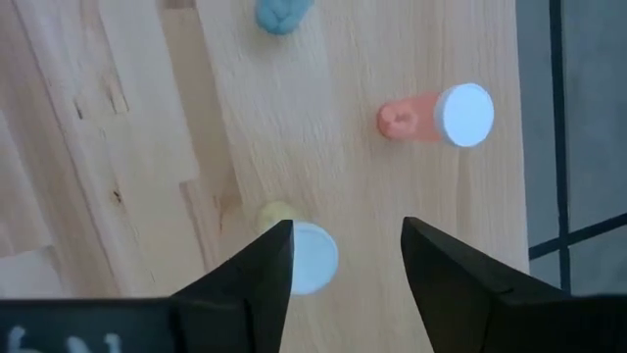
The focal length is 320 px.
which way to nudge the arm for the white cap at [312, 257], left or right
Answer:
left
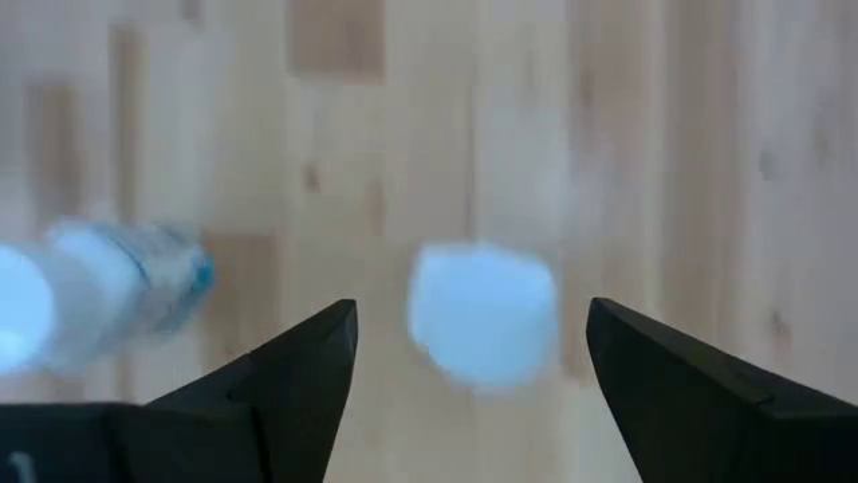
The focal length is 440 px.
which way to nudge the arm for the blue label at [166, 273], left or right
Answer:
left
